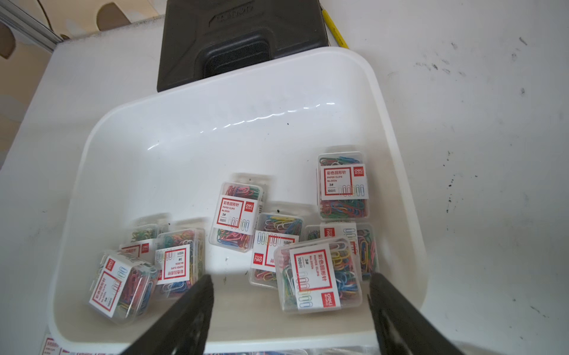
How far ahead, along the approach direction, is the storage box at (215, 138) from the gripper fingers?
21.8 cm

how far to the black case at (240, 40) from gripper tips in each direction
6.6 cm left, 11.7 cm up and 24.0 cm forward

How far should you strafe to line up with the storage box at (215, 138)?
11.0 cm left

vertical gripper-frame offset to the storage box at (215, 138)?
0.2 cm up

